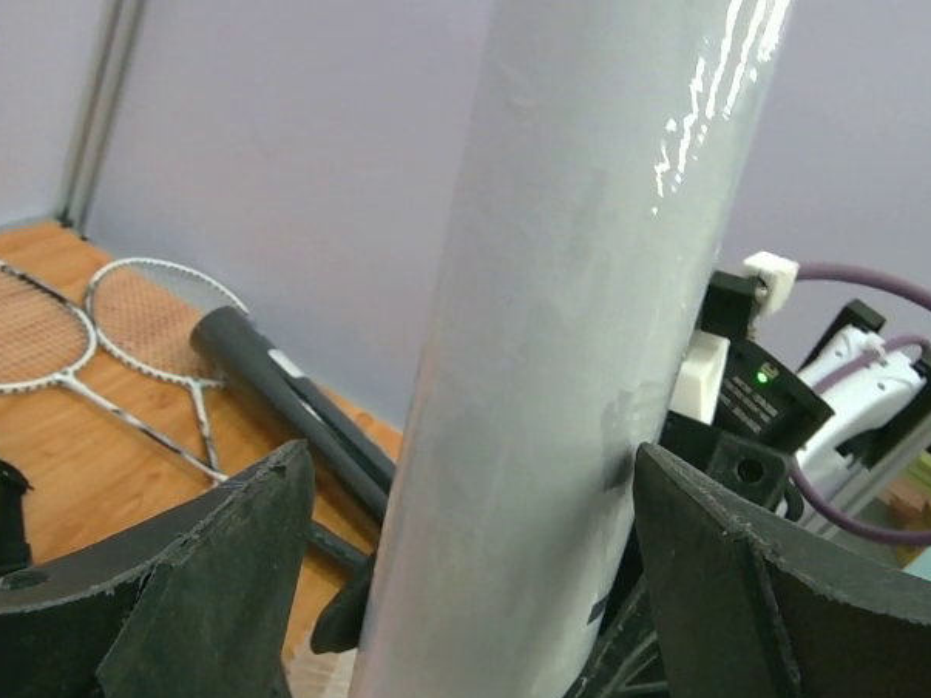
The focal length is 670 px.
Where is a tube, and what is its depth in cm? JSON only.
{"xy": [621, 84], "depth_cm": 11.8}
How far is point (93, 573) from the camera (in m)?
0.08
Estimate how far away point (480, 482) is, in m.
0.14
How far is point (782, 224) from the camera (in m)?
0.70
